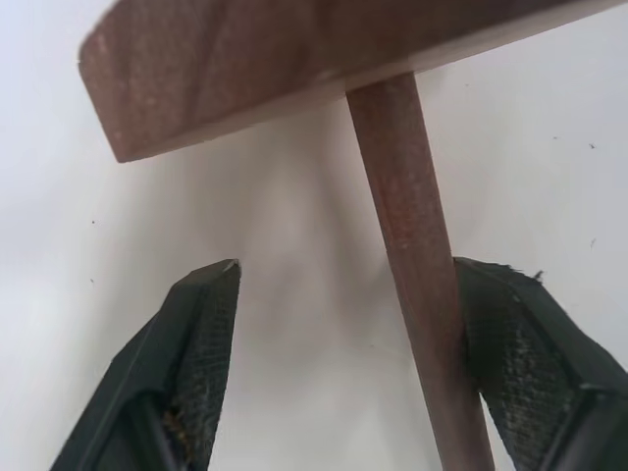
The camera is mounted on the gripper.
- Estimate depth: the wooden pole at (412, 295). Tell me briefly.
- Around 0.081 metres.
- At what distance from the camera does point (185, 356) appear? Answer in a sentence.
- Point (185, 356) sits about 0.064 metres away.
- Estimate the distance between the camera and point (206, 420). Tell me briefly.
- Looks like 0.074 metres.
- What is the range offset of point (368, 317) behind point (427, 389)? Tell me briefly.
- About 0.036 metres.
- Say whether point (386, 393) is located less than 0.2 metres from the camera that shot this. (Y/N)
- Y
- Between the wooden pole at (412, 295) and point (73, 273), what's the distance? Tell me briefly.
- About 0.103 metres apart.
